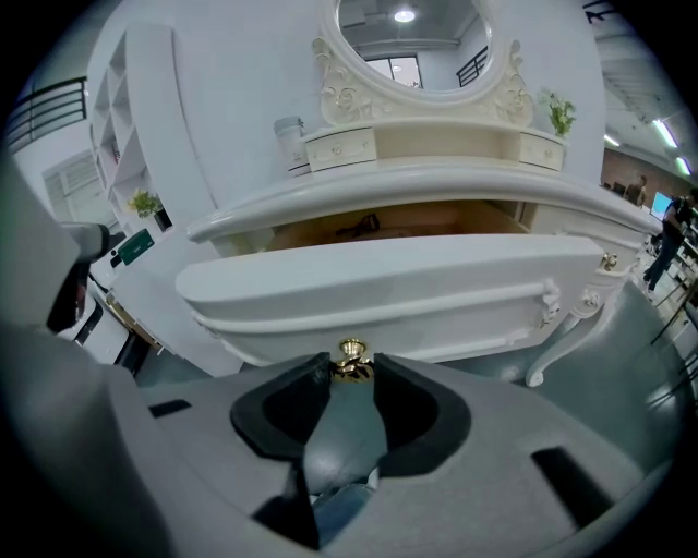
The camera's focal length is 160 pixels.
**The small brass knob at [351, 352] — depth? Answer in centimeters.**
10.8 centimeters from the camera.

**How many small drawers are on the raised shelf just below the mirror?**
Two small drawers

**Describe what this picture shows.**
A gripper is at the gold knob of an open drawer in an ornate white dressing table, with a mirror above and a room with a person in the background.

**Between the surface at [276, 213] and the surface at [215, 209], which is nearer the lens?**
That's the surface at [276, 213].

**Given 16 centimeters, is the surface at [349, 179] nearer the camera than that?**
Yes

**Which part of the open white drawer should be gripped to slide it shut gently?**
Its gold-colored knob

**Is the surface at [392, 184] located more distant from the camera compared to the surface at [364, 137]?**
No

